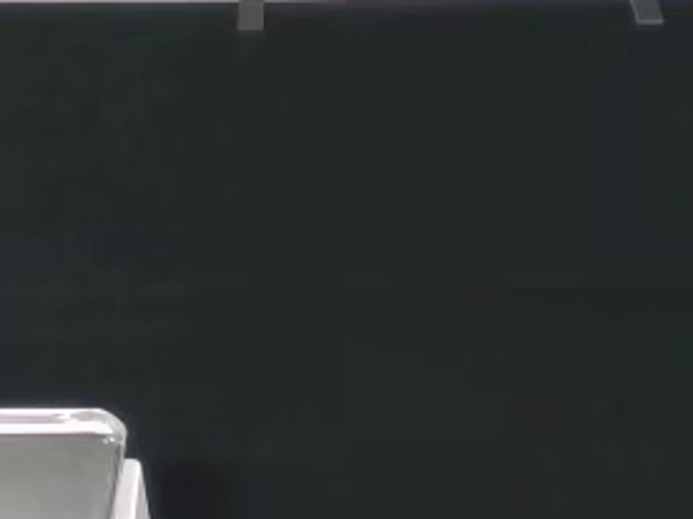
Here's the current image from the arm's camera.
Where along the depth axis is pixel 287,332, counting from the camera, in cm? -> 77.9cm.
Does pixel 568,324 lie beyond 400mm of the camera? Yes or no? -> Yes.
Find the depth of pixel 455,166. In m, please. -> 0.899m.
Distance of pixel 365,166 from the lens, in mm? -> 899mm.
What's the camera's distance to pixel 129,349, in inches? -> 30.2in.
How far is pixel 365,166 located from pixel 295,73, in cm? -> 11.6cm.
